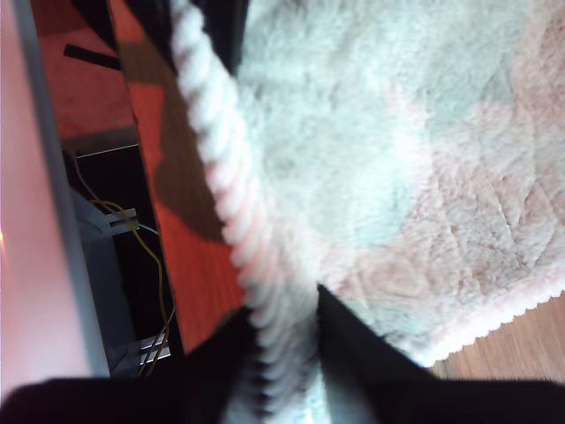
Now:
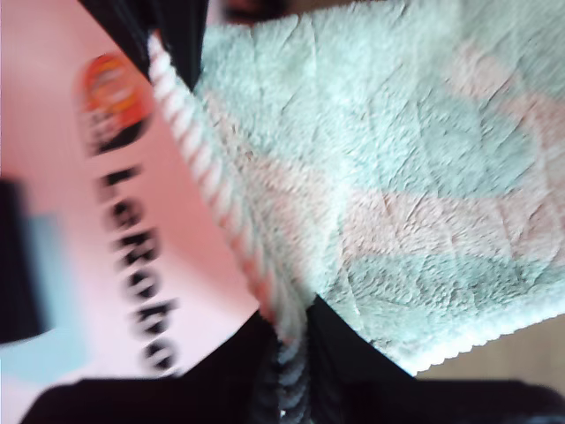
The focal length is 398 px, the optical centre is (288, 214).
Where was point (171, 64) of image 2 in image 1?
moved
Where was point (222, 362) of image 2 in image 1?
on the gripper
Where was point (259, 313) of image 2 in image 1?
on the gripper
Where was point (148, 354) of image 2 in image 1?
out of view
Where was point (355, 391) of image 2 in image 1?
on the gripper
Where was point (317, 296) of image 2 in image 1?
on the gripper
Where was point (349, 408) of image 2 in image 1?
on the gripper
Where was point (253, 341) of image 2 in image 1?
on the gripper
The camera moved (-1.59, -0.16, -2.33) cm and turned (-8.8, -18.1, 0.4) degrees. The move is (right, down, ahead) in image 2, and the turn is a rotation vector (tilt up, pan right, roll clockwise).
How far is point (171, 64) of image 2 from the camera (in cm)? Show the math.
In image 1: it moved, so can't triangulate
Depth by eye ~ 12.0 cm
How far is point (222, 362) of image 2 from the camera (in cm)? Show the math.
In image 1: it moves with the camera, so can't triangulate
Depth by eye ~ 8.3 cm
